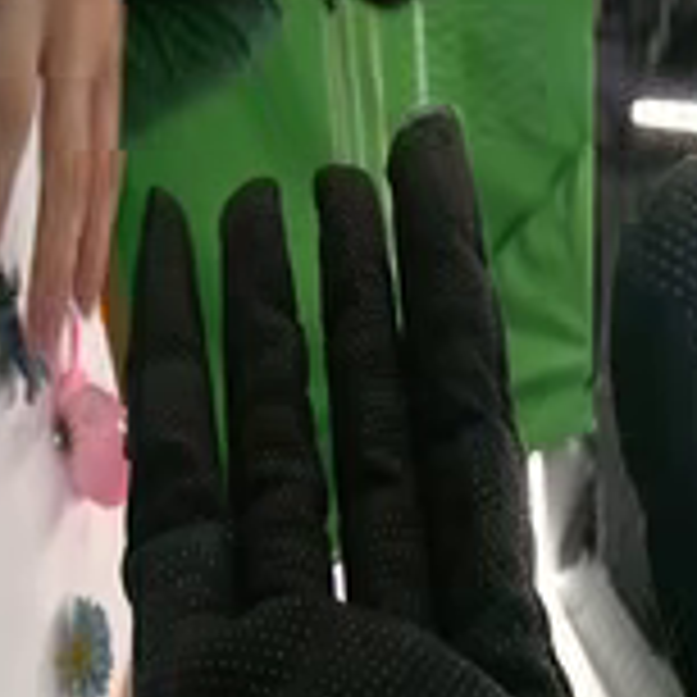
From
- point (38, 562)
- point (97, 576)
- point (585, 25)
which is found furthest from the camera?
point (585, 25)

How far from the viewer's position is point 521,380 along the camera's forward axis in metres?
1.509

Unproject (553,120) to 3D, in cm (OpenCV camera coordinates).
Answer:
(55.8, -34.9, 142.2)

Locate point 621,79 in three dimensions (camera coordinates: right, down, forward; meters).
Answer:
(1.304, -0.721, 2.496)

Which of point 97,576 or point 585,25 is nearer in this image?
point 97,576

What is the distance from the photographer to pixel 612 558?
9.571 ft

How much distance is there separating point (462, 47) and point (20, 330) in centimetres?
128.6

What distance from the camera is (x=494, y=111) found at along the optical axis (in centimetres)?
140.2

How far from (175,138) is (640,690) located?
2582 mm

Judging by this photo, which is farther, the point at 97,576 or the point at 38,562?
the point at 97,576

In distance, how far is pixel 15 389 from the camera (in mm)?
271

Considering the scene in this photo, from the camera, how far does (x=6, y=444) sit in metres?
0.256

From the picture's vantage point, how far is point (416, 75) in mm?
1368

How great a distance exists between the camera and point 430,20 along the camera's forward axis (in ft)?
4.449

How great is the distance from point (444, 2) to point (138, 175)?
2.703ft

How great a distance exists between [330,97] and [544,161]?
1.972 feet

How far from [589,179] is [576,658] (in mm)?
1895

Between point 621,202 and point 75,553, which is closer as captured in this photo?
point 75,553

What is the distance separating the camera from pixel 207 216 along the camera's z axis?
132.7 cm

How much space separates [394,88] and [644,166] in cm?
148.3

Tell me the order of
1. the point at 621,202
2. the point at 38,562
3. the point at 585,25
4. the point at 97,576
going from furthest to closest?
the point at 621,202 > the point at 585,25 > the point at 97,576 > the point at 38,562

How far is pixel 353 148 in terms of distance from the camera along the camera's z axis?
134.3cm

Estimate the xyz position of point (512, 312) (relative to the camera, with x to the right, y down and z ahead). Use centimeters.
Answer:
(46.8, -5.8, 148.5)
